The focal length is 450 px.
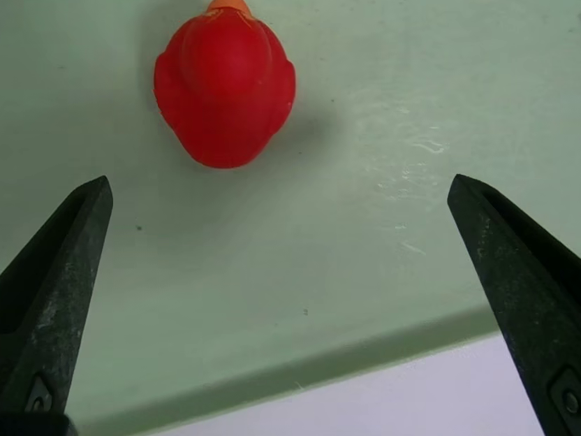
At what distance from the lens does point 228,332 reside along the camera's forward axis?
0.194 m

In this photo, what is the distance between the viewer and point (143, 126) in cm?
16.1

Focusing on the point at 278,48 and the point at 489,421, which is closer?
the point at 278,48

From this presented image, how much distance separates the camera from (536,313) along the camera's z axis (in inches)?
3.58

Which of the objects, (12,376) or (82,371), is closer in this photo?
(12,376)

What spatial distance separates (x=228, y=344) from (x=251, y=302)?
0.074 feet

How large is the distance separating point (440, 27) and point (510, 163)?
0.061 meters

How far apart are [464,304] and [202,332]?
11.4cm

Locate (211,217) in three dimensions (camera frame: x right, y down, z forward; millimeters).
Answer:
(-31, 0, 176)

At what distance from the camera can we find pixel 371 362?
0.201 metres

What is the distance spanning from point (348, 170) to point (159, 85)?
3.07 inches

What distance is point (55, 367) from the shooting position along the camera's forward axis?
0.079 meters

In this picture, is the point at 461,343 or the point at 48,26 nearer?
the point at 48,26

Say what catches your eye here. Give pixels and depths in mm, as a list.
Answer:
- red rubber duck (225, 81): 123 mm

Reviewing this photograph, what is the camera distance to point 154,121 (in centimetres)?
16.1

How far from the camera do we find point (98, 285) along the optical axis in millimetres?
178

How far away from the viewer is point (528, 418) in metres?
0.236

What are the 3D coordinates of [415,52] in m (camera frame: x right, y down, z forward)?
(0.045, -0.060, 0.167)
